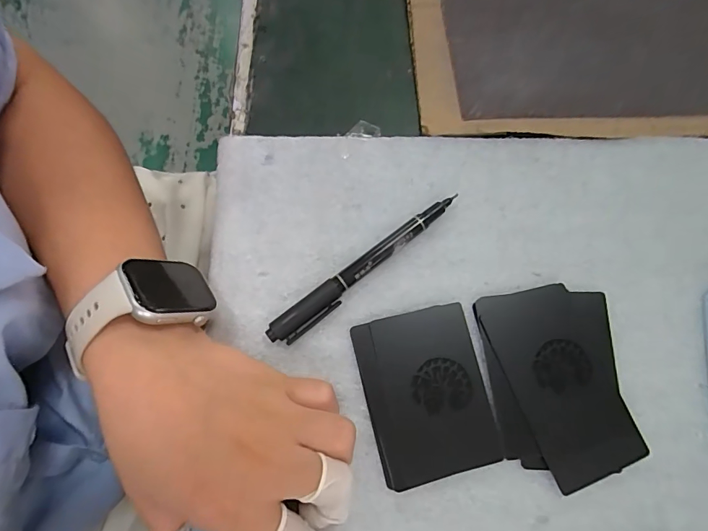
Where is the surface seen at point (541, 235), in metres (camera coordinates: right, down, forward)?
(0.112, -0.018, 0.248)

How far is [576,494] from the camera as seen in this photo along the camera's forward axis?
21.4 cm

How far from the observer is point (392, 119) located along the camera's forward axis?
0.26 m

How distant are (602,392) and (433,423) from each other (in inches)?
3.71

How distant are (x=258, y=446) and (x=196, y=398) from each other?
0.117ft

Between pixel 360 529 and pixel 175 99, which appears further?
pixel 175 99

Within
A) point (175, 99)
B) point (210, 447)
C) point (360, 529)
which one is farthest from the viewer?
point (175, 99)

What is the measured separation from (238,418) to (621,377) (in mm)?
203

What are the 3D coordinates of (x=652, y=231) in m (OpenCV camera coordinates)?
(0.178, -0.020, 0.248)

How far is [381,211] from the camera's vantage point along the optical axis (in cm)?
24.7

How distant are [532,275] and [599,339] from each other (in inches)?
1.95

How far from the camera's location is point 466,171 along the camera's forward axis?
254 millimetres

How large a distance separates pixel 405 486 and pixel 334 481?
0.171 feet

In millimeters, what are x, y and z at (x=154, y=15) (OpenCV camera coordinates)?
(-567, -714, 1185)

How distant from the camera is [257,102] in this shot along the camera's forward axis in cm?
26.4

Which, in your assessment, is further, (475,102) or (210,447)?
(475,102)

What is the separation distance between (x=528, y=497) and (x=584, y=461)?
1.39 inches

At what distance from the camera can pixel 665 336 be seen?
23.8 cm

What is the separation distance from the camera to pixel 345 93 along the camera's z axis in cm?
26.3

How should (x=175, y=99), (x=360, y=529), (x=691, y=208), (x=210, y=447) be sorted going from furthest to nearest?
1. (x=175, y=99)
2. (x=691, y=208)
3. (x=360, y=529)
4. (x=210, y=447)

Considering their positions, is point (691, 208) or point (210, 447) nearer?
point (210, 447)

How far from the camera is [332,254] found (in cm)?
24.0

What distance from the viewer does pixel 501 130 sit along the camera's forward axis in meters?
0.26
